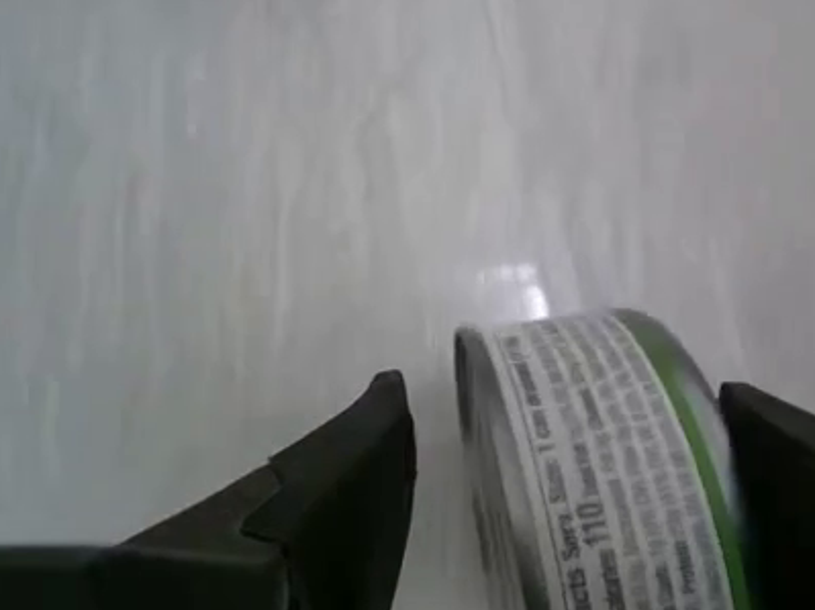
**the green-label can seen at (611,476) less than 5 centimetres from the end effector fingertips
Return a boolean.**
true

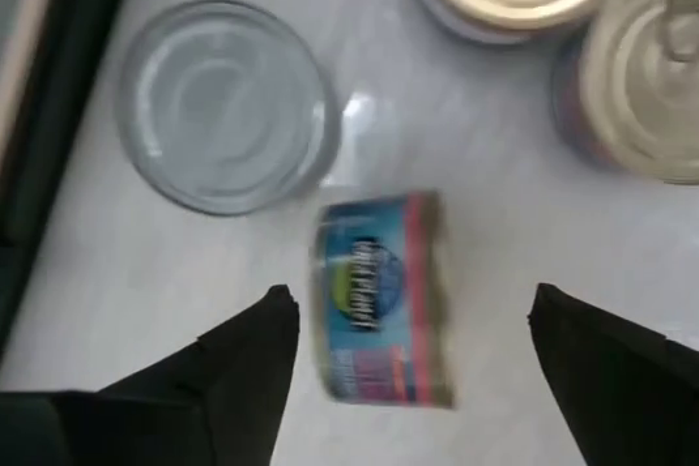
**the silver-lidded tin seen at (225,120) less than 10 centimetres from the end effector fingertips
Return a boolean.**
false

